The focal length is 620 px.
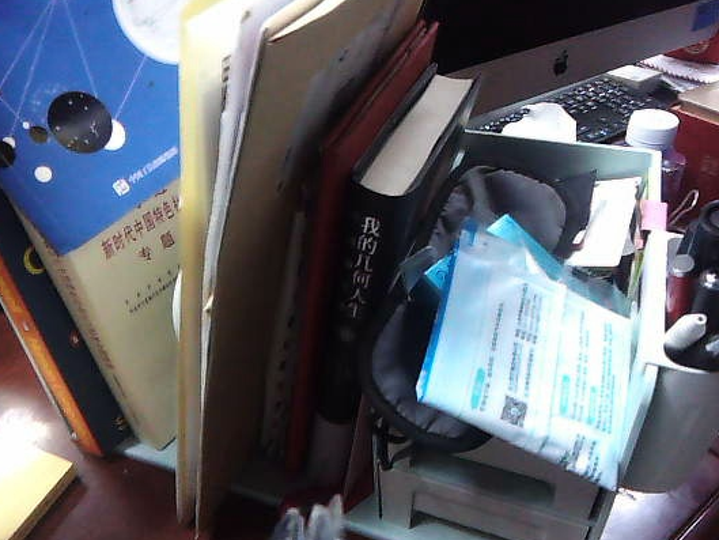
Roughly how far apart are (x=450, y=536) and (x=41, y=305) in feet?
0.93

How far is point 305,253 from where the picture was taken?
0.972 feet

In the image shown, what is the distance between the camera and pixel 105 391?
419mm

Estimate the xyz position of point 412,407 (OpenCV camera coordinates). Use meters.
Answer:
(0.025, 0.065, 0.292)

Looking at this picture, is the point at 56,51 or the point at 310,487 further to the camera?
the point at 310,487

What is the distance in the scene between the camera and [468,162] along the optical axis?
0.41 m

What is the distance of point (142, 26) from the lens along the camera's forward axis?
32.3cm

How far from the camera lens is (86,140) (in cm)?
32.0

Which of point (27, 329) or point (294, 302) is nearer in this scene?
point (294, 302)

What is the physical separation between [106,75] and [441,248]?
196 millimetres

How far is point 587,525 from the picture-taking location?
0.32 metres

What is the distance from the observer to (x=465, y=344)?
0.869ft

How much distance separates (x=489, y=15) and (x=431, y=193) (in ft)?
1.44

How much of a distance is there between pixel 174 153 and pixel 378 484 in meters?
0.23

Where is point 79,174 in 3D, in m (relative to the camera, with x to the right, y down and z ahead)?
(-0.145, -0.049, 0.323)

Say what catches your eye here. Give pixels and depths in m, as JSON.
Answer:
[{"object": "orange-spined book", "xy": [31, 329], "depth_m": 0.372}]

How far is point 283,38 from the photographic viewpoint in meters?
0.18

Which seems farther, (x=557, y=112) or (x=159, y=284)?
(x=557, y=112)
